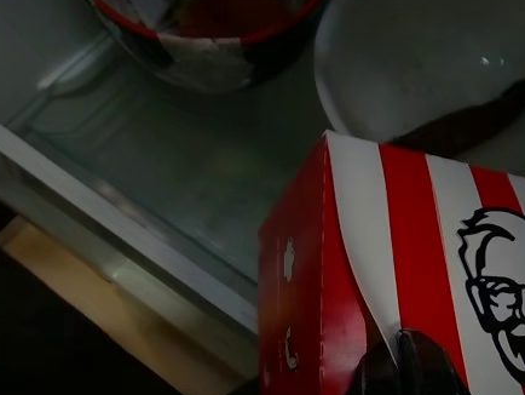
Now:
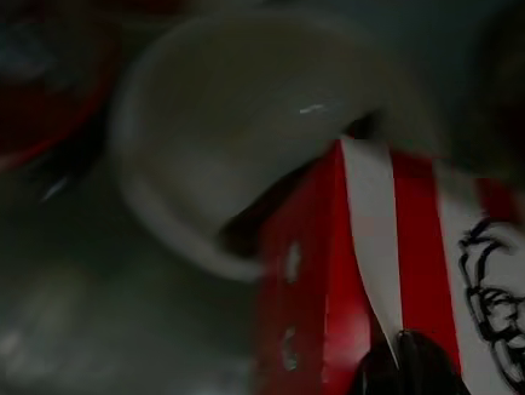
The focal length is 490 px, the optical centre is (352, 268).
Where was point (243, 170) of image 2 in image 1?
[411, 100]
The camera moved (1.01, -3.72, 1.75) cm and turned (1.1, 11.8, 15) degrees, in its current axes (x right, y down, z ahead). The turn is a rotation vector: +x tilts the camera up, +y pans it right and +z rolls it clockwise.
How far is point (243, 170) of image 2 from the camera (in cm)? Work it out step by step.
Match in image 1: (411, 100)
Lens distortion: small
Corrected for the turn = (411, 100) rotated by (-1.1, -11.8, -15) degrees = (266, 113)
Disparity in y = 113 − 170 = -57 px
Pixels from centre = 113 − 268 = -155 px
Depth = (focal length × move down − pixels from centre × move ahead) / disparity = (490 × (-3.72) − (-155) × 1.75) / (-57) = (-1822.8 − (-271.25)) / (-57) = -1551.55 / (-57) = 27.2 cm
